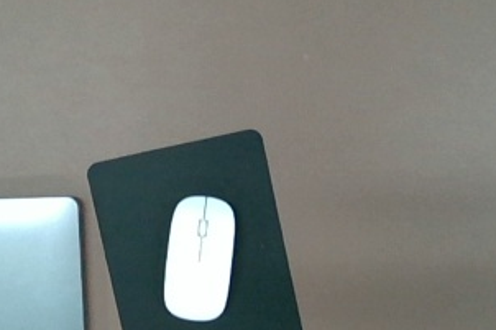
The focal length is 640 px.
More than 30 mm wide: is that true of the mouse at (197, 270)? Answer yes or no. Yes
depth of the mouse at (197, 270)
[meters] Somewhere near 0.567 m.
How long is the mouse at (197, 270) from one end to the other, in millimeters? It comes to about 114 mm.
